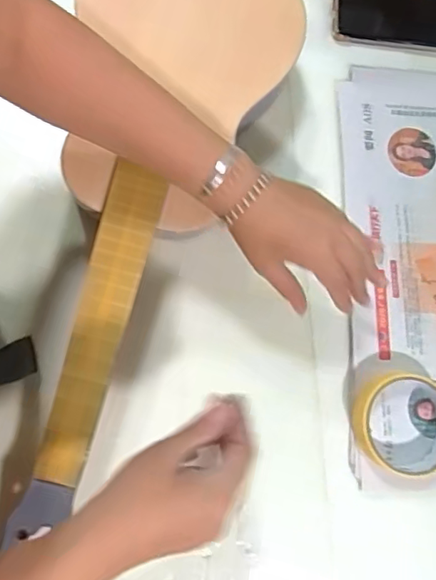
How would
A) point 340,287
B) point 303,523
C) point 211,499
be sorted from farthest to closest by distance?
point 303,523 → point 340,287 → point 211,499

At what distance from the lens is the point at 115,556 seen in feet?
1.065

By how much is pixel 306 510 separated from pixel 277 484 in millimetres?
35

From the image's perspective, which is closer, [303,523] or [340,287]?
[340,287]

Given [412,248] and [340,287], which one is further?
[412,248]

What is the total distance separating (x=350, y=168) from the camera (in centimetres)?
53.2

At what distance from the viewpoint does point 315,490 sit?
1.660ft

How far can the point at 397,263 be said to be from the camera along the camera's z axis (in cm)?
52.9

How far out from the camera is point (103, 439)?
48.2cm

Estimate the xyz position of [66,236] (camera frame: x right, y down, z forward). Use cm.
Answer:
(-14.3, -5.3, 49.3)

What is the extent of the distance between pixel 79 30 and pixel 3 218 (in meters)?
0.235

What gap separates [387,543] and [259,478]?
0.125 meters

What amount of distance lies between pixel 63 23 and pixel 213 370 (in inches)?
12.45

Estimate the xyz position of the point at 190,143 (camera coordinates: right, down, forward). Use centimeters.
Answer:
(-2.0, -10.8, 37.8)

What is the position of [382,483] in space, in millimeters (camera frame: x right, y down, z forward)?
(143, 166, 516)

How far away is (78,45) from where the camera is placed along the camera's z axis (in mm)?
334

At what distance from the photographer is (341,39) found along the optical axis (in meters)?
0.542

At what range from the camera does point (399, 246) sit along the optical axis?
533mm

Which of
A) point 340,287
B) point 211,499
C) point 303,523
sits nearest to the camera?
point 211,499

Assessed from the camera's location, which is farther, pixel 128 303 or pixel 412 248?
pixel 412 248

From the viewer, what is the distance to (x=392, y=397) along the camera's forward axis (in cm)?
52.1

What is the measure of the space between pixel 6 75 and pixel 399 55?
1.339 ft

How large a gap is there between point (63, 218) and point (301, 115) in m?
0.255
